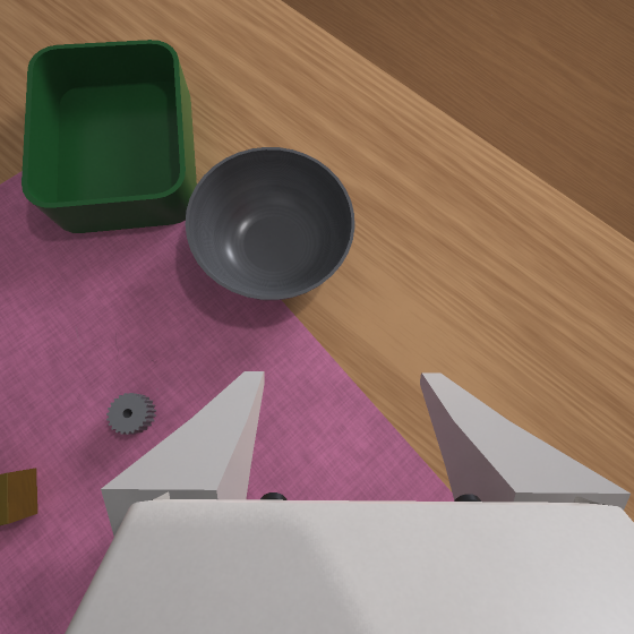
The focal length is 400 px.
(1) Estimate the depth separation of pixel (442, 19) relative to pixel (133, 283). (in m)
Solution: 1.327 meters
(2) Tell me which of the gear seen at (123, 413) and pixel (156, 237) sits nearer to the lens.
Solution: the gear seen at (123, 413)
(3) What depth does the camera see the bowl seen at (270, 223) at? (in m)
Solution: 0.409 meters
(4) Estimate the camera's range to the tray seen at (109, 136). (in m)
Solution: 0.426 meters
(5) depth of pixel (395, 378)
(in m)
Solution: 0.380 meters
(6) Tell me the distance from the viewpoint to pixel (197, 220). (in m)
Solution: 0.367 meters
